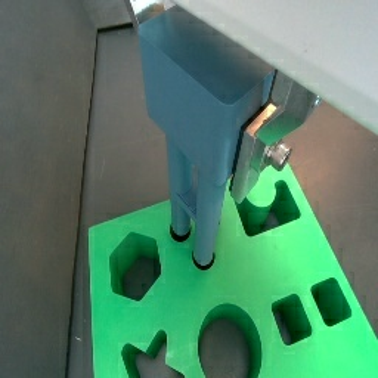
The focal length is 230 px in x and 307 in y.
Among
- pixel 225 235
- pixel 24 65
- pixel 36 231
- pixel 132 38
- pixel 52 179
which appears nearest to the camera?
pixel 225 235

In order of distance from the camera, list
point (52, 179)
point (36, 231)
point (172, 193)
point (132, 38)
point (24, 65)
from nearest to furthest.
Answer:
1. point (172, 193)
2. point (36, 231)
3. point (52, 179)
4. point (24, 65)
5. point (132, 38)

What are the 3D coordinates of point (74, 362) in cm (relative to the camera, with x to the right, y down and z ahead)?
(-11.3, 13.3, 23.5)

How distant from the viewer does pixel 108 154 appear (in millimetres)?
349

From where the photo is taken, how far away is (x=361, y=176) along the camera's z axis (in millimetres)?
313

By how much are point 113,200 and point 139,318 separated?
14.6 centimetres

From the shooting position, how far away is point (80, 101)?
1.231 ft

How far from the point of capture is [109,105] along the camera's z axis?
39.4 cm

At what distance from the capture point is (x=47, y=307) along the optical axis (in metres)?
0.24

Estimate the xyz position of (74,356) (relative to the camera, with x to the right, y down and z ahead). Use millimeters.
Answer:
(-114, 129, 237)

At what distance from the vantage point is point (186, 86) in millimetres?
103

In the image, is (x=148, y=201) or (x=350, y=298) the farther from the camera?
(x=148, y=201)

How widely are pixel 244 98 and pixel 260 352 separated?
0.552 ft

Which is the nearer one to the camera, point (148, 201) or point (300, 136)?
point (148, 201)

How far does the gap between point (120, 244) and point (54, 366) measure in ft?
0.35

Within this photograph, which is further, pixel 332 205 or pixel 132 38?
pixel 132 38

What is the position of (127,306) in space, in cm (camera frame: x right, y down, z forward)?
(-5.1, 7.9, 20.9)

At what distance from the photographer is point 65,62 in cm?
37.9

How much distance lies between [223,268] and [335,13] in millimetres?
186

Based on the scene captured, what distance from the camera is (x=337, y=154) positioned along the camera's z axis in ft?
1.08

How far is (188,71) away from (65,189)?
25.7cm

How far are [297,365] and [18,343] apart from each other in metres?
0.24

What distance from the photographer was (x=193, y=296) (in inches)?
8.26
